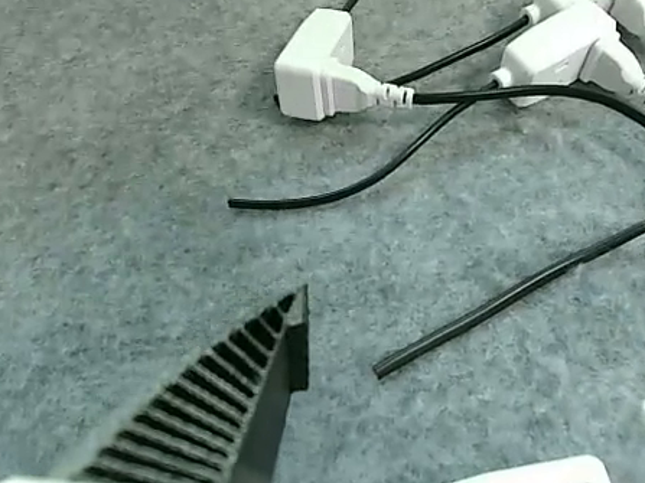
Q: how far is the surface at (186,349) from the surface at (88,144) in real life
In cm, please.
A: 11.4 cm
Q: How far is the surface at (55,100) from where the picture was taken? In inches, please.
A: 12.1 in
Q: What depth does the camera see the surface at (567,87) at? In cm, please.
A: 25.2 cm
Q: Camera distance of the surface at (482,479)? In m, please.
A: 0.182 m
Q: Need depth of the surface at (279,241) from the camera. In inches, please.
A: 9.8 in
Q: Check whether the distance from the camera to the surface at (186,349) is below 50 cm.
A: yep
